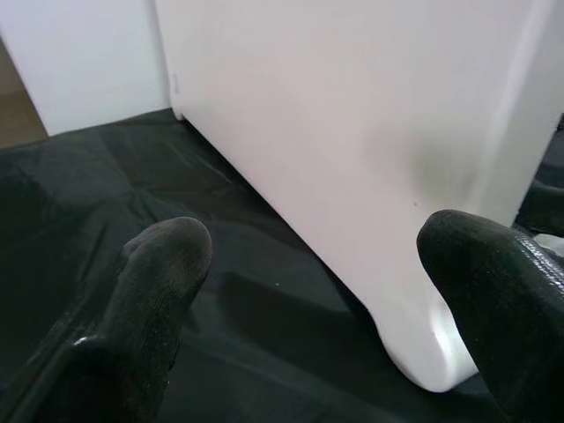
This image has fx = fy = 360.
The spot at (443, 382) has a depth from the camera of 19 cm.
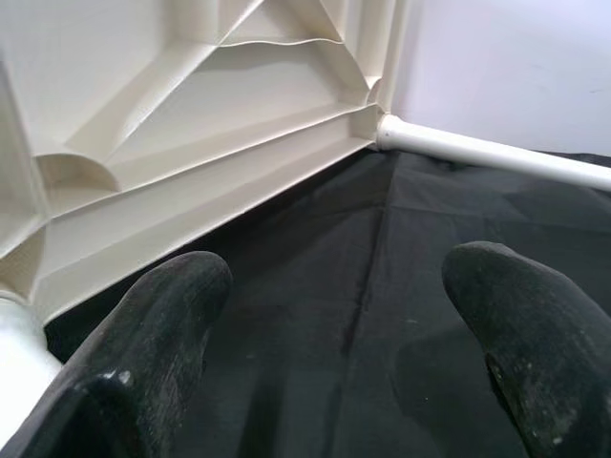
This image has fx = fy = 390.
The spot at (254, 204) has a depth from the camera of 32 cm.
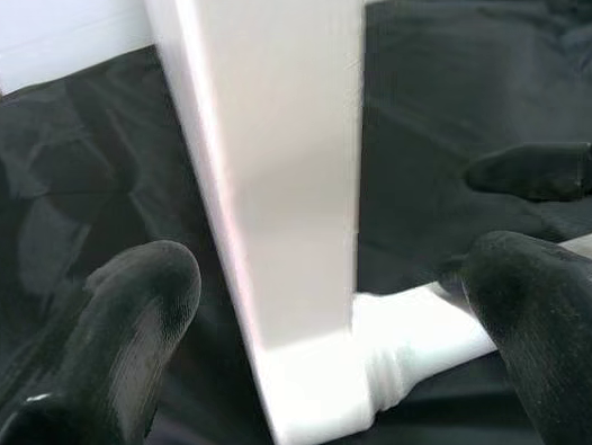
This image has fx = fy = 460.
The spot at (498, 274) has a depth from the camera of 9 cm.
